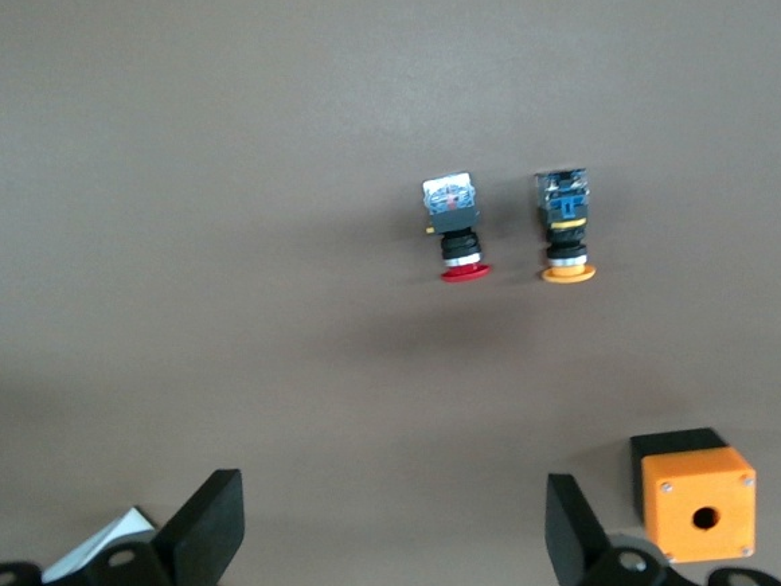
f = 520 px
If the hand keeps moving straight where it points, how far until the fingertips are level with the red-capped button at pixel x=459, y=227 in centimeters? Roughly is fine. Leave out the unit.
22
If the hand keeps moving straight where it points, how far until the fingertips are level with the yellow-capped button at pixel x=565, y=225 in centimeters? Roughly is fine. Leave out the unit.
21
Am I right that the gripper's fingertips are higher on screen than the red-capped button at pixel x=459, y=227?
no
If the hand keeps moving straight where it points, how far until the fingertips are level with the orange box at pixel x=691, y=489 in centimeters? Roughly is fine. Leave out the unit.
21
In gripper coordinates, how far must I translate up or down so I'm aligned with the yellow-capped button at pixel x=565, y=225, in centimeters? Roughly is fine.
9 up
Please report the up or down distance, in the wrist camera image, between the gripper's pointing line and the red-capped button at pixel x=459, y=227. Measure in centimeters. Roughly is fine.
8 up
